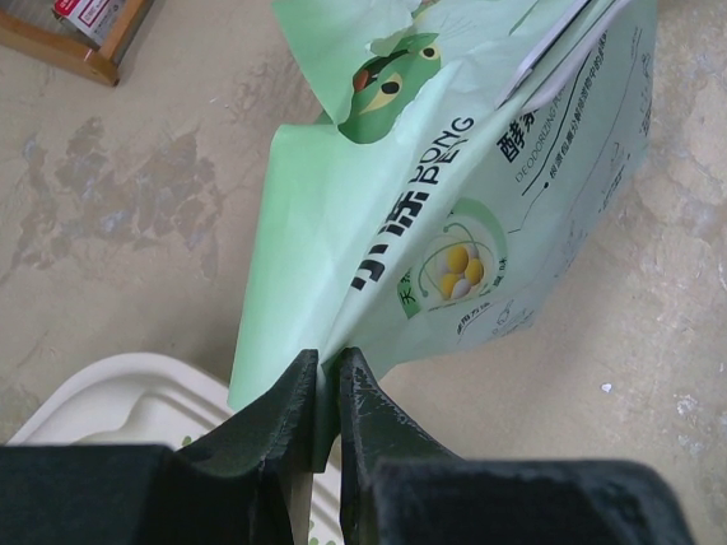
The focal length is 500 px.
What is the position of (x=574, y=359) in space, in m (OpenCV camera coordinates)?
(0.133, 0.055, 0.311)

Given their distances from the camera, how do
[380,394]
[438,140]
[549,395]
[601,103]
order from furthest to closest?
[549,395]
[601,103]
[438,140]
[380,394]

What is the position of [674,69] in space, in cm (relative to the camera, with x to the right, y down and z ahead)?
(20.9, -13.6, 33.3)

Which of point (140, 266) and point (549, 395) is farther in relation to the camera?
point (140, 266)

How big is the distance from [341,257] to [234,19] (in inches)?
12.15

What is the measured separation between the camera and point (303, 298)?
0.544ft

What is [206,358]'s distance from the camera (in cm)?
34.4

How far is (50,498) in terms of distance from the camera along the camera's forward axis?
31 millimetres

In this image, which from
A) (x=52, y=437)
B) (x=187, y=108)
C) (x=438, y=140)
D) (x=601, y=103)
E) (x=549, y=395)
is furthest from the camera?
(x=187, y=108)

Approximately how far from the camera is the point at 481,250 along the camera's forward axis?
17.0 centimetres

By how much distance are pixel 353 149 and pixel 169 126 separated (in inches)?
9.95

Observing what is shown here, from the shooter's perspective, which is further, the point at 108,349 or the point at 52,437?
the point at 108,349

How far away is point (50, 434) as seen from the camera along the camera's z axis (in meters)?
0.244

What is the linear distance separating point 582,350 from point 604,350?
0.043 ft

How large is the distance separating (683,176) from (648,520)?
1.160 feet

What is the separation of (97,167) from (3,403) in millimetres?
190

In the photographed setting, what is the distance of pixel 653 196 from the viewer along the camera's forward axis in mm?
321

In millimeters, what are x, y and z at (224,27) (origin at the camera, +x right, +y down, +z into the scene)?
(-109, -193, 388)

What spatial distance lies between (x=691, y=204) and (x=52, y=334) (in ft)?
1.490

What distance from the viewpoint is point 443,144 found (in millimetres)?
154

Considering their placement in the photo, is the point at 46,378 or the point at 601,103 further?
the point at 46,378

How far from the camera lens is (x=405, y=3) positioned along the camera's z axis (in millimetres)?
258

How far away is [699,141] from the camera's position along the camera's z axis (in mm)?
323
